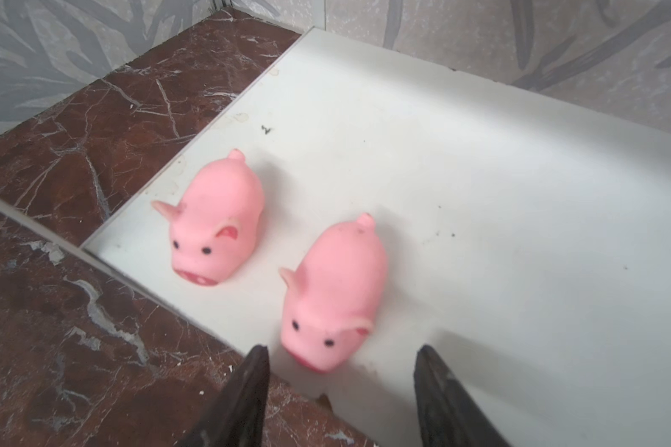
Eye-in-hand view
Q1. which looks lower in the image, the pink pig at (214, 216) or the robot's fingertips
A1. the robot's fingertips

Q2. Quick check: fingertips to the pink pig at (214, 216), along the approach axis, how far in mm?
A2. 27

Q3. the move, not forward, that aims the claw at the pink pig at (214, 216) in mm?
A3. 43 to the left, then 35 up

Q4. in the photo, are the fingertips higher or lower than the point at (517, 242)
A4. lower

